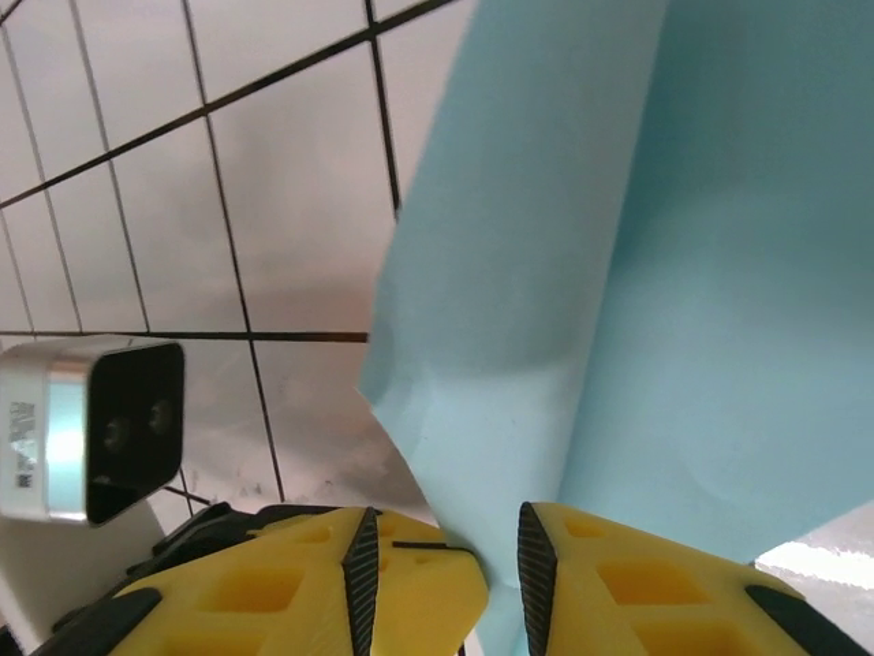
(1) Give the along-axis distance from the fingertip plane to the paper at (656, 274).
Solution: About 61 mm.
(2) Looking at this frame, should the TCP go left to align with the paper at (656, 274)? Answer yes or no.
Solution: No.
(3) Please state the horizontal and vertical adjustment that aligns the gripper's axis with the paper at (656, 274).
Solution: Right 53 mm and up 25 mm.
